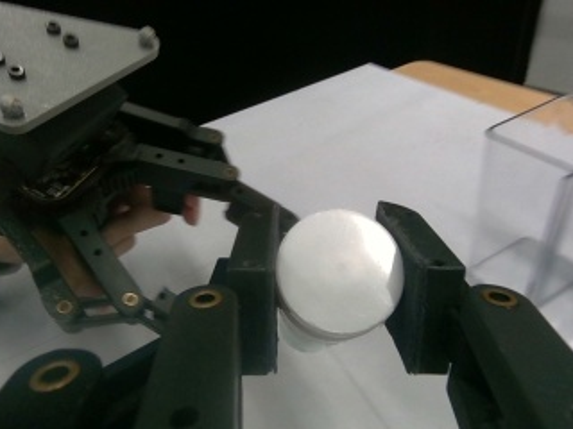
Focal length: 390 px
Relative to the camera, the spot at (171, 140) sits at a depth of 19.6 centimetres.
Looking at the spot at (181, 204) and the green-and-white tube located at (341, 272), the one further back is the spot at (181, 204).
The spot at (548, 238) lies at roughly 17.5 centimetres from the camera.
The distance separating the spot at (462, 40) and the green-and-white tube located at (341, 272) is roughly 132.0 centimetres.
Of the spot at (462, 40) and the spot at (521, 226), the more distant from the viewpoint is the spot at (462, 40).
